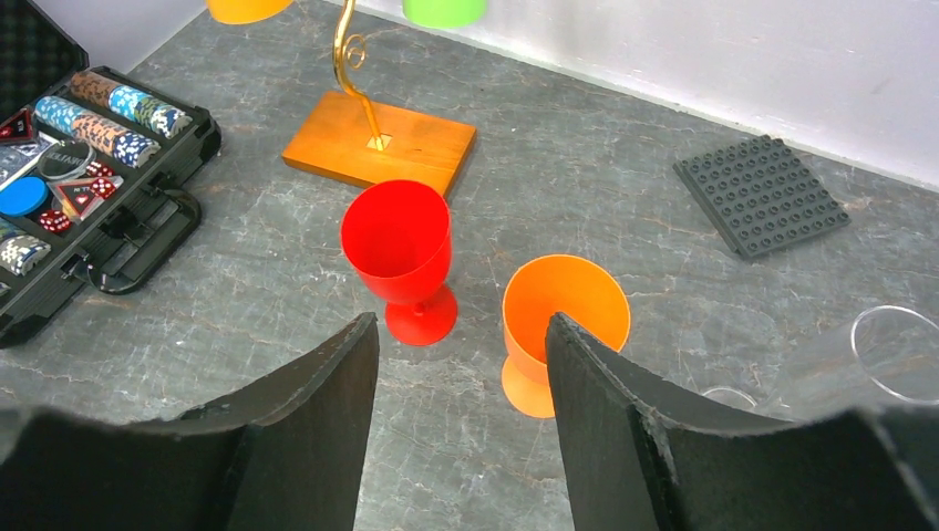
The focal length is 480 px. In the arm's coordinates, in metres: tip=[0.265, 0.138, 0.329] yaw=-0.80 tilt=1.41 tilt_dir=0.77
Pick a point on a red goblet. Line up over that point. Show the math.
Red goblet: at (395, 220)
Where the gripper would land: (481, 464)
Gap right in the image ≈ -0.065 m
Gap up in the image ≈ 0.172 m
Image right, in the arm's axes = (cos(yaw), sin(yaw)) = (cos(-0.80), sin(-0.80)) = (0.697, -0.717)
Image up, in the arm's axes = (-sin(yaw), cos(yaw)) = (0.717, 0.697)
Move = gap right × image right + gap up × image up = -0.065 × (0.697, -0.717) + 0.172 × (0.717, 0.697) = (0.078, 0.166) m
Goal = tip + move = (0.265, 0.138) + (0.078, 0.166) = (0.343, 0.304) m
Length of the move = √(0.078² + 0.166²) = 0.183 m
Lined up before the move (within 0.02 m)? 0.183 ≥ 0.02, so no
